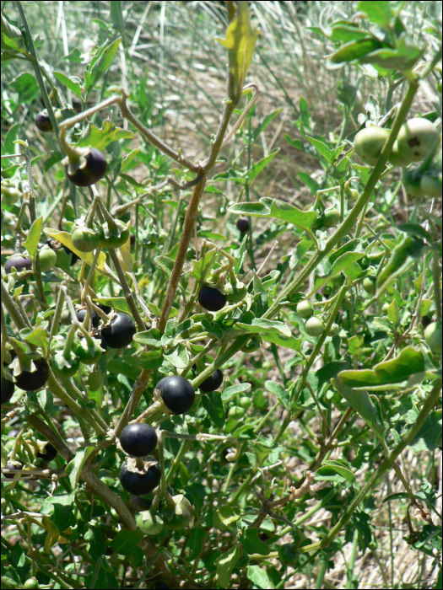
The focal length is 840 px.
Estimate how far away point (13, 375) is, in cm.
17.9
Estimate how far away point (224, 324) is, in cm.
20.1
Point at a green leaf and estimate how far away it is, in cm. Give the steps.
Location: (389, 372)
Endpoints: (343, 383), (425, 364)
Size in pixels = √((425 − 343)² + (383 − 364)²) = 84 px
True size ≈ 1.6 cm
Depth = focal length × true size ÷ size in pixels = 840 × 1.6 ÷ 84 = 16.0 cm
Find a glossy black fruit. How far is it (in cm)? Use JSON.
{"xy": [140, 479], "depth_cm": 19.5}
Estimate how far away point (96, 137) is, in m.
0.20
